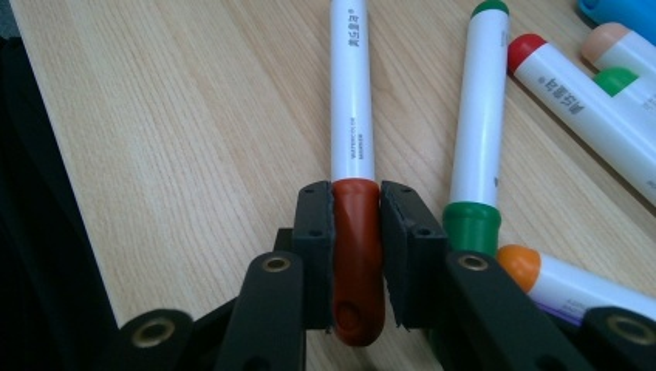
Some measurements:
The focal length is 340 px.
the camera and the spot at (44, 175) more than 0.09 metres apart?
yes
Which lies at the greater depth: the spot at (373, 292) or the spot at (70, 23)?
spot at (70, 23)
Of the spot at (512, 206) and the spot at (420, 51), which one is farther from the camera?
spot at (420, 51)
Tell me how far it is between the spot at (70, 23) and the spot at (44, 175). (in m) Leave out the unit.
0.087
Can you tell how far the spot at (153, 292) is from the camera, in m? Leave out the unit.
0.109
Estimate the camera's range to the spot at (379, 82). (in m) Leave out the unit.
0.135
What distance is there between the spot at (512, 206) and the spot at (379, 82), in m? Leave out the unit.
0.068
